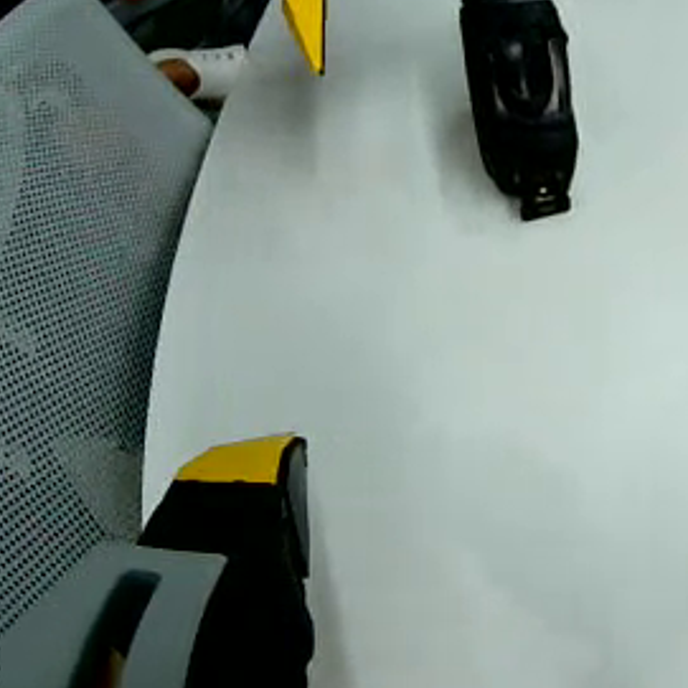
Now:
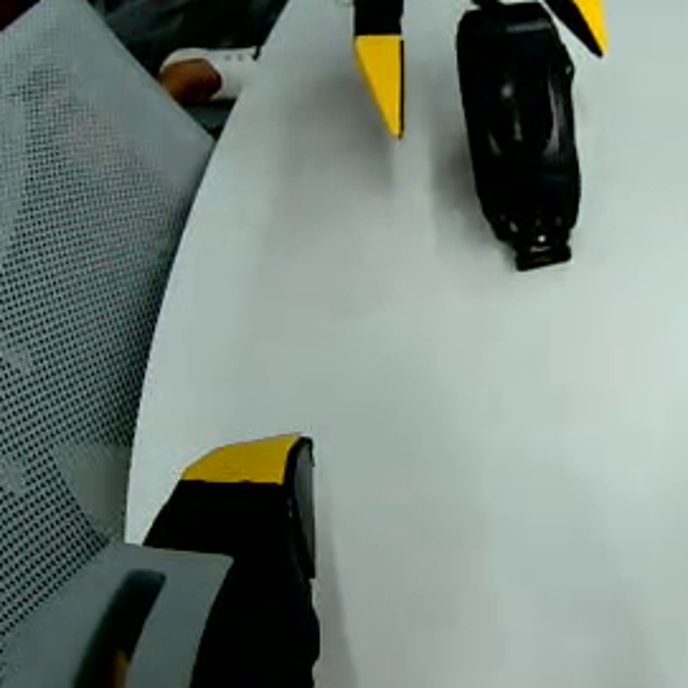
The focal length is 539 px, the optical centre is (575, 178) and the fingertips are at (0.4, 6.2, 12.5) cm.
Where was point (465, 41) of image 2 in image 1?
[470, 12]
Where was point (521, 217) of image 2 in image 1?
[523, 171]
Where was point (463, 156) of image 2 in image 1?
[460, 124]
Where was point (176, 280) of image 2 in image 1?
[180, 265]
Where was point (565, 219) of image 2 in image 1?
[565, 173]
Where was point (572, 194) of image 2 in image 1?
[570, 149]
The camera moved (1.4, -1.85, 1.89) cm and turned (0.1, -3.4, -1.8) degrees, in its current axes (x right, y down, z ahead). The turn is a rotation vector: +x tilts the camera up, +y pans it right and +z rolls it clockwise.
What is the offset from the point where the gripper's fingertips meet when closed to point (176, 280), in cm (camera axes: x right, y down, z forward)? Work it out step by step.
Match in image 1: (180, 265)
Lens distortion: too large to triangulate
Depth ≈ 22.5 cm
Right of the camera ≈ -21.2 cm
Down from the camera ≈ 5.4 cm
From the fingertips = (right, down, depth) - fingertips = (-21.2, 5.4, 22.5) - (0.4, 6.2, 12.5) = (-21.6, -0.8, 10.0) cm
Between the fingers? no
